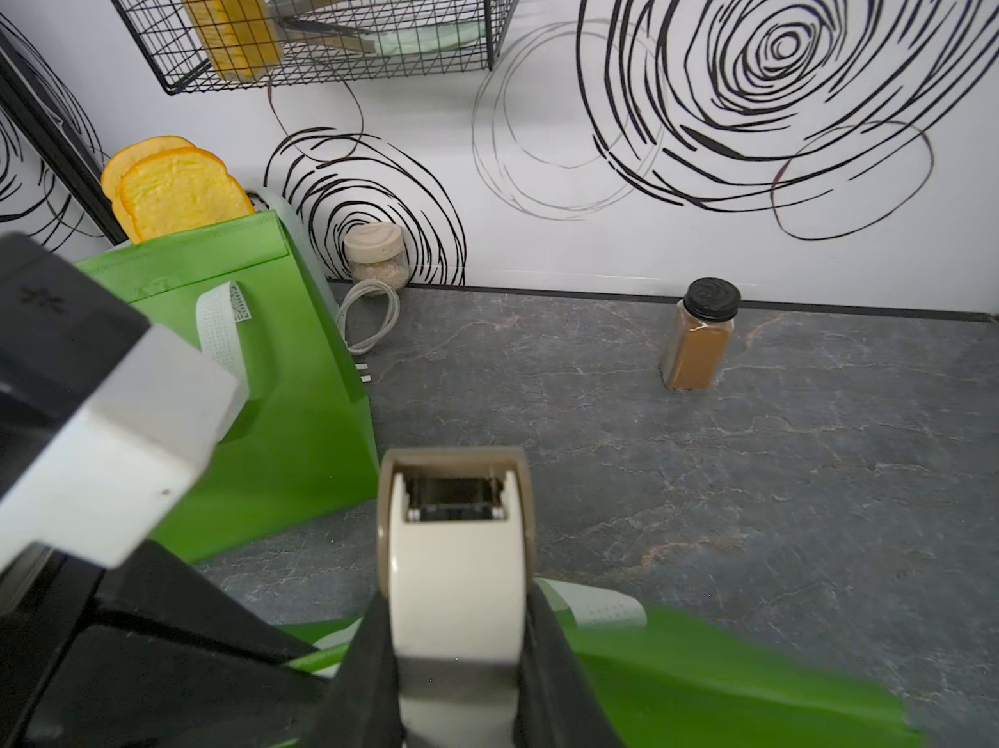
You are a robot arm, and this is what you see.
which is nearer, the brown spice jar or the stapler The stapler is the nearer one.
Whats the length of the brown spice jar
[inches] I'd say 4.4 inches.
